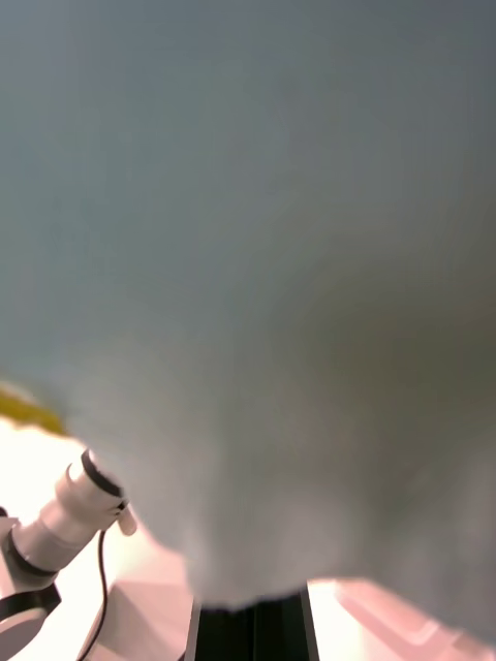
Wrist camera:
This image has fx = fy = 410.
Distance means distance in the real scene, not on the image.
Prompt: How far does the point at (110, 624) sit from the point at (369, 599)?
Response: 282.5cm

Prompt: Who's closer to the camera, the point at (110, 624) or the point at (369, 599)?
Response: the point at (369, 599)

Prompt: Compute the norm of the vector from the point at (370, 612) to the point at (403, 627).
Response: 3.5cm

Prompt: From the camera, how far is the point at (403, 627)?
Response: 38.1cm

Prompt: how far away is the point at (370, 612) from the camera in this shot
Response: 37.9cm

